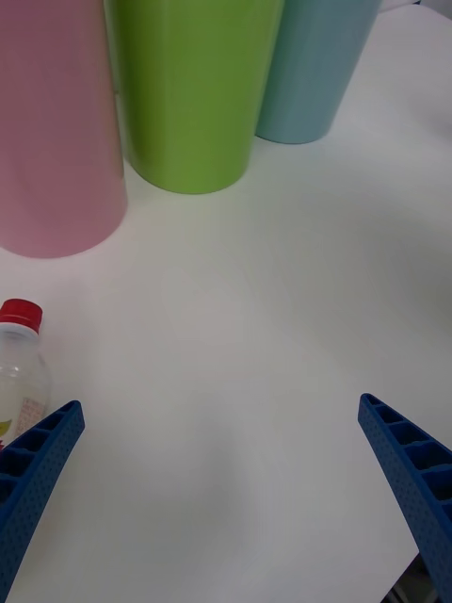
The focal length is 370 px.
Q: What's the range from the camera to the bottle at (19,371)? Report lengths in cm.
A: It's about 25.4 cm away.
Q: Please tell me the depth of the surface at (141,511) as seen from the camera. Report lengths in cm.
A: That's 25.2 cm.
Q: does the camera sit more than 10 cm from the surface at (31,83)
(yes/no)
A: Yes
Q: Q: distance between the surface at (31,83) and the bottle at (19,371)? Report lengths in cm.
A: Roughly 18.6 cm.
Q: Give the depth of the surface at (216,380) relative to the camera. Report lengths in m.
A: Its depth is about 0.309 m.
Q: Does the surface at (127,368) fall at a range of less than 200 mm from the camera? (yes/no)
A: No
